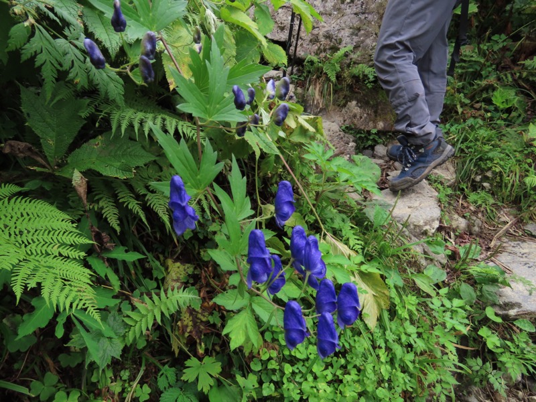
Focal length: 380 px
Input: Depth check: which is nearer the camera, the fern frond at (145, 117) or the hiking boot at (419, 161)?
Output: the fern frond
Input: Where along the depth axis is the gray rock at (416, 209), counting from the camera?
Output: 5.0 feet
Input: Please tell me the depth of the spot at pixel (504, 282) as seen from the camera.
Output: 4.3 feet
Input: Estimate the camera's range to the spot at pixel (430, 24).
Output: 4.5 feet
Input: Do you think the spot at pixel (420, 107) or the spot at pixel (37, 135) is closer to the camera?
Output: the spot at pixel (37, 135)
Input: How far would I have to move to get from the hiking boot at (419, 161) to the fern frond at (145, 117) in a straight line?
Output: 3.8 feet
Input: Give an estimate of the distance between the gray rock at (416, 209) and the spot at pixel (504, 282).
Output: 1.3 feet
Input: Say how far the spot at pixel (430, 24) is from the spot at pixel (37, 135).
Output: 4.3 feet
